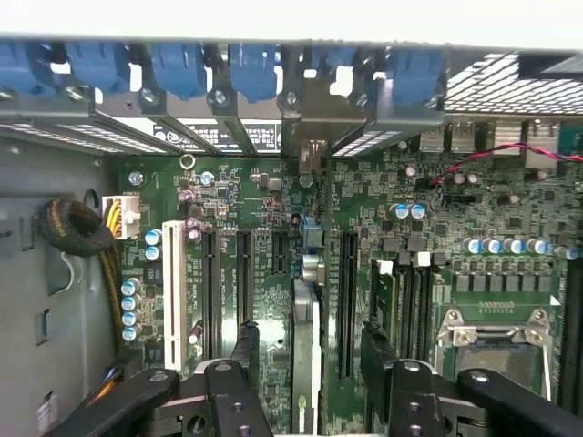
between pixel <384, 273> and pixel <288, 74> which is further from camera
Tell me briefly.
Looks like pixel <384, 273>.
between pixel <198, 79> and pixel <34, 158> which is further from camera
Tell me briefly.
Looks like pixel <34, 158>.
between pixel <85, 281> and pixel <482, 349> which is further from camera
Tell me briefly.
Looks like pixel <482, 349>.
What's the as-the-crow-flies distance from pixel <482, 349> to pixel <441, 178>? No need to be exact. Tell me briefly.
About 11 cm.
dist pixel <384, 273> to pixel <85, 281>? No need to be exact. Tell me briefly.
Estimated: 16 cm.
What's the camera depth reading for pixel <441, 178>? No need to be exact. Answer in a sentence.
The depth is 21 cm.
